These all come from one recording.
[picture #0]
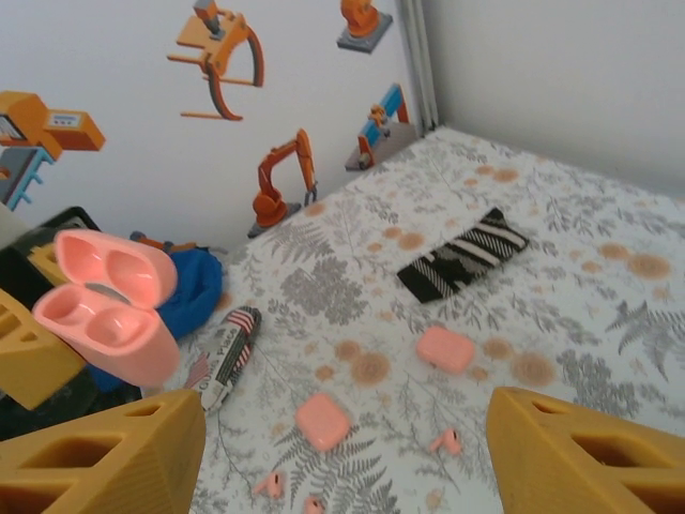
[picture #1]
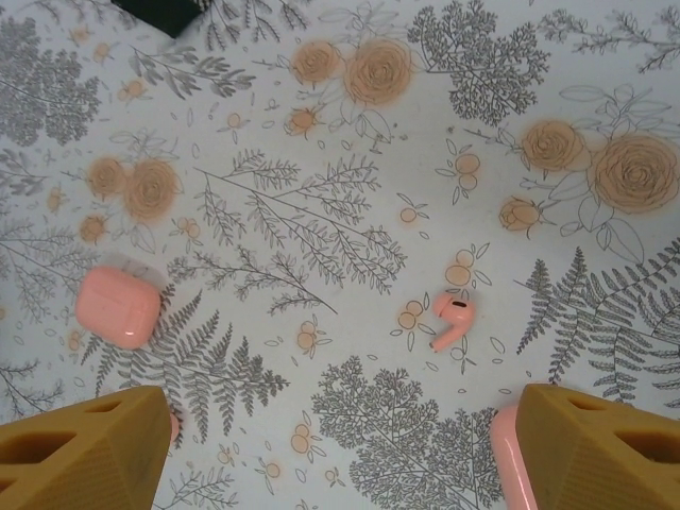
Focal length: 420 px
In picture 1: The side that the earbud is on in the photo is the right.
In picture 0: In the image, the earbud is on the right.
